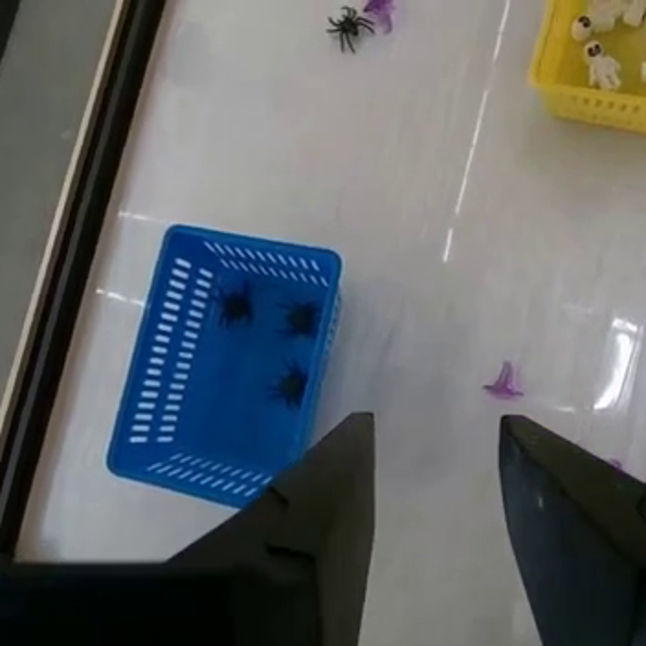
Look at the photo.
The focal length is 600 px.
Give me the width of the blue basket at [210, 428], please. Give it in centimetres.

roughly 11.5cm

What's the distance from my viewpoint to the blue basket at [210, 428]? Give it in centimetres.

roughly 39.4cm

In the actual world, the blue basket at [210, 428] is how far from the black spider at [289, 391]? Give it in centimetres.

roughly 5.9cm

